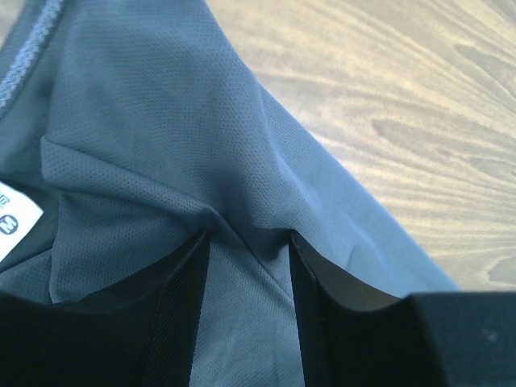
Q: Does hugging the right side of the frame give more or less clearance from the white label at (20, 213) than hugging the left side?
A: More
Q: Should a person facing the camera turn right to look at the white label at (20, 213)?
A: Yes
